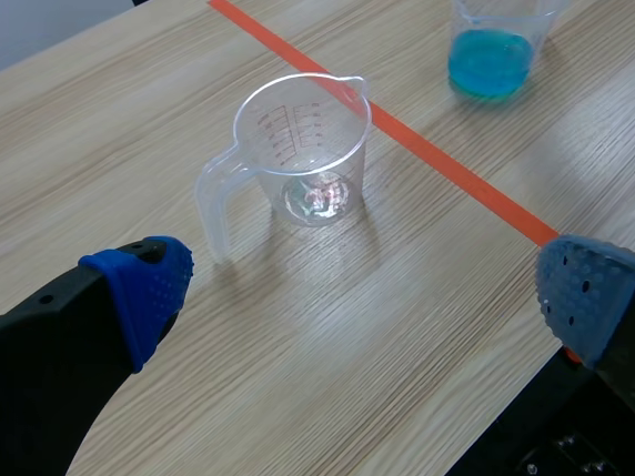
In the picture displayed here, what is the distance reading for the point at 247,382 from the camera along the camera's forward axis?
0.964 feet

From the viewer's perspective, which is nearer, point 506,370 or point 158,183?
point 506,370

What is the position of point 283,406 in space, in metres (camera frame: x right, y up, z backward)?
(-0.022, -0.110, -0.283)

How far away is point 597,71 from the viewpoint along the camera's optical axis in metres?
0.412

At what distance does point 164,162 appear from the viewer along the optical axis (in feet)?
1.341

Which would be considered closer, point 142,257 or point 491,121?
point 142,257

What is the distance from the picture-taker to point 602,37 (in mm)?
437

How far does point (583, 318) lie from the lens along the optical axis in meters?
0.090

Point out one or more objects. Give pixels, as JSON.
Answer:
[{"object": "blue-liquid beaker", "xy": [502, 29]}]

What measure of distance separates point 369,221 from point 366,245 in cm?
2.3

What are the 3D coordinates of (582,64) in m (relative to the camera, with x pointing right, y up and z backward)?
(0.262, 0.172, -0.420)

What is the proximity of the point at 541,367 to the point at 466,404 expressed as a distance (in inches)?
2.20

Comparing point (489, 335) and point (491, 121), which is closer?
point (489, 335)

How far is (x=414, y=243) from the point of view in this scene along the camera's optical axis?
13.20 inches

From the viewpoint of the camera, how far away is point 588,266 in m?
0.088

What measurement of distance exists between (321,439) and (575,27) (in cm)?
47.7

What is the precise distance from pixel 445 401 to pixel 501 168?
20.0cm

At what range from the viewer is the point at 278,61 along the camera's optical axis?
0.468 meters
